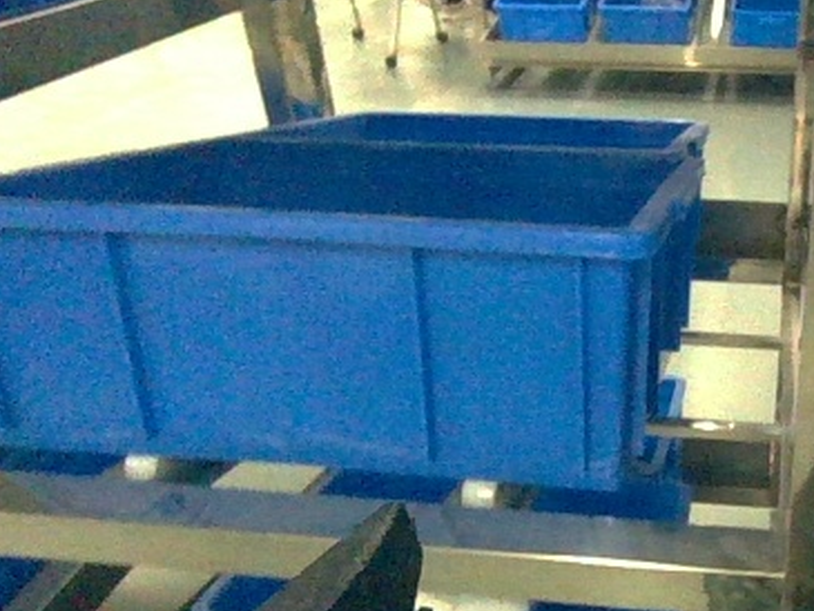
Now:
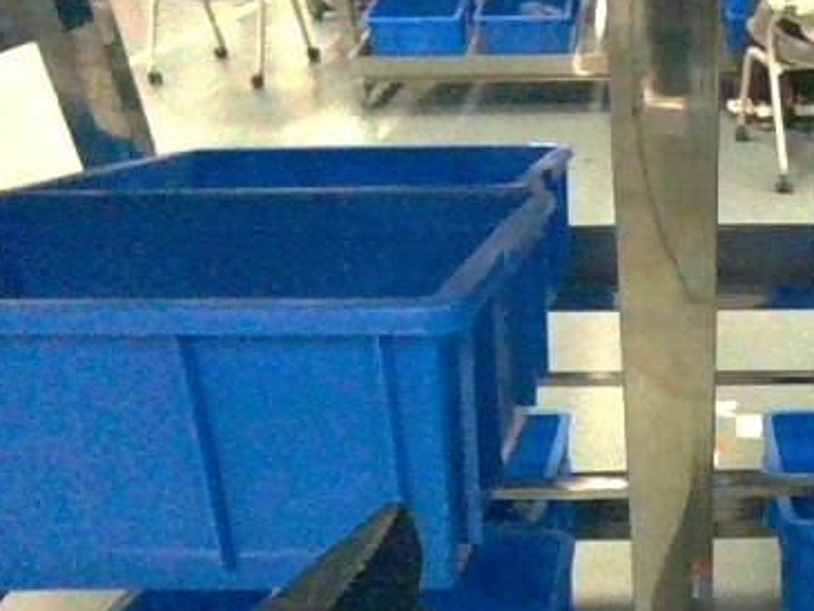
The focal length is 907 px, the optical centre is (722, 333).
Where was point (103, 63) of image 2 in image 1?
[298, 32]
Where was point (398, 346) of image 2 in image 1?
[594, 268]
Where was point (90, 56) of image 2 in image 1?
[287, 25]
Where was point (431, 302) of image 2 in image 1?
[626, 231]
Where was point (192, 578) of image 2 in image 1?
[396, 462]
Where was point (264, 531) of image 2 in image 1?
[463, 425]
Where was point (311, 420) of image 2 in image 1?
[513, 330]
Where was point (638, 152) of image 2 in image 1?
out of view
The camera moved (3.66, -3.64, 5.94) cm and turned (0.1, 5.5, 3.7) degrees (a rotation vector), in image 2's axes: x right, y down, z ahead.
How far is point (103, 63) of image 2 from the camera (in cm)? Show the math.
Same point in image 1: (298, 32)
Lens distortion: small
Corrected for the turn = (298, 32) rotated by (-0.1, -5.5, -3.7) degrees = (167, 50)
Shift in x = 167 - 103 = 64 px
Pixels from centre = 167 - 722 = -555 px
Depth = (focal length * move right - pixels from centre * move ahead) / shift = (907 * 3.66 - (-555) * 5.94) / 64 = (3319.62 - (-3296.7)) / 64 = 6616.32 / 64 = 103.4 cm
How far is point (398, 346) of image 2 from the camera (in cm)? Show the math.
Same point in image 1: (594, 268)
Lens distortion: small
Corrected for the turn = (594, 268) rotated by (-0.1, -5.5, -3.7) degrees = (500, 280)
Shift in x = 500 - 398 = 102 px
Pixels from centre = 500 - 722 = -222 px
Depth = (focal length * move right - pixels from centre * move ahead) / shift = (907 * 3.66 - (-222) * 5.94) / 102 = (3319.62 - (-1318.68)) / 102 = 4638.3 / 102 = 45.5 cm
